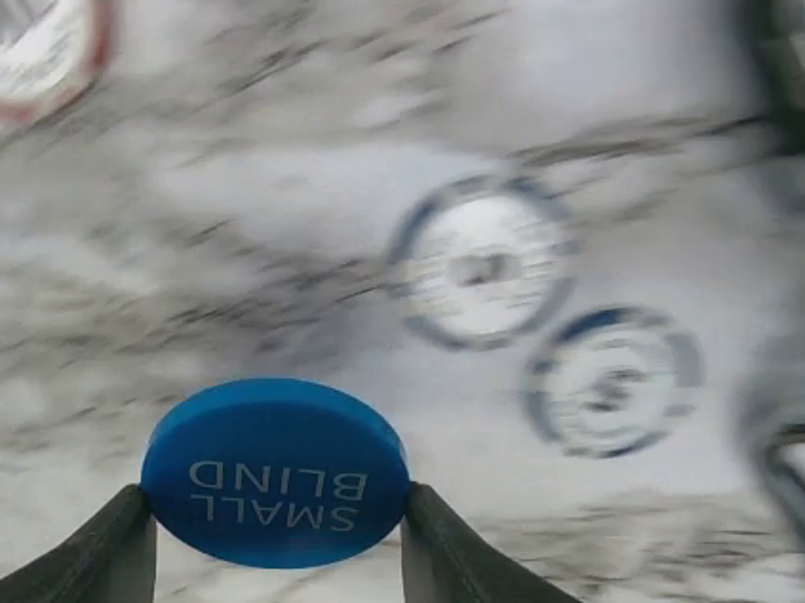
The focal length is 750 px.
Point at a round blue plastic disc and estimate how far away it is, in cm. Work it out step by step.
Position in the image: (276, 474)
Endpoints: (141, 473), (408, 473)
Size in pixels = 408 - 141 = 267 px
Actual size ≈ 4.8 cm
Depth = focal length · actual size / size in pixels = 750 · 4.8 / 267 = 13.5 cm
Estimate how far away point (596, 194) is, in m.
0.164
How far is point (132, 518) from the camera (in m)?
0.127
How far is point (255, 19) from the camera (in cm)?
14.6
